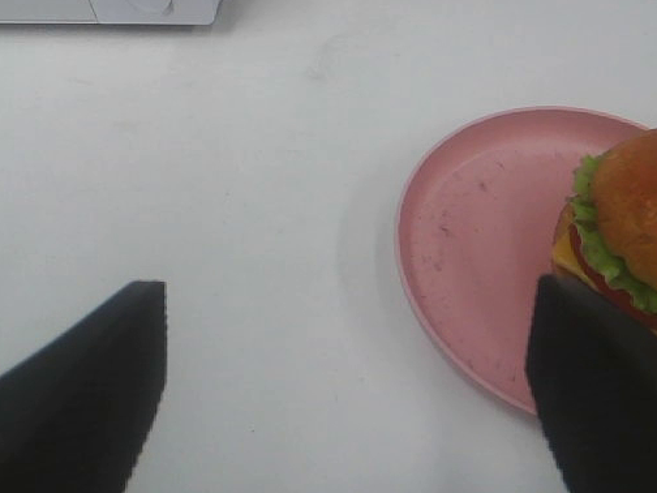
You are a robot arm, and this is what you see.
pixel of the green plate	no green plate in this image
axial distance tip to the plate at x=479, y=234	9.8 in
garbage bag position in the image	can't see any garbage bag
